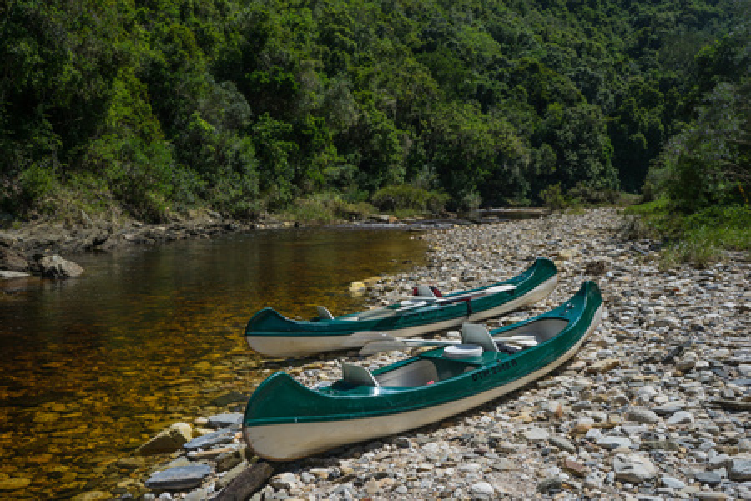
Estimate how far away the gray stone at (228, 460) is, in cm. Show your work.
Edges: (215, 465), (244, 456)
True span ~ 28.1 cm
Apparent span = sqrt((244 - 215)**2 + (465 - 456)**2) = 30 px
Focal length ~ 510 px
Depth = focal length * true span / apparent span = 510 * 28.1 / 30 = 477.7 cm
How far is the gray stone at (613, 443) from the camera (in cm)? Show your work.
Edges: (596, 443), (631, 443)
True span ~ 31.5 cm
Apparent span = 631 - 596 = 35 px
Depth = focal length * true span / apparent span = 510 * 31.5 / 35 = 459.0 cm
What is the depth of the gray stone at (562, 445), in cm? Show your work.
Edges: (549, 437), (576, 450)
True span ~ 26.5 cm
Apparent span = sqrt((576 - 549)**2 + (450 - 437)**2) = 30 px
Depth = focal length * true span / apparent span = 510 * 26.5 / 30 = 450.5 cm
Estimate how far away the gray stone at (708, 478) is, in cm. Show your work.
Edges: (694, 474), (721, 480)
True span ~ 20.4 cm
Apparent span = sqrt((721 - 694)**2 + (480 - 474)**2) = 28 px
Depth = focal length * true span / apparent span = 510 * 20.4 / 28 = 371.6 cm
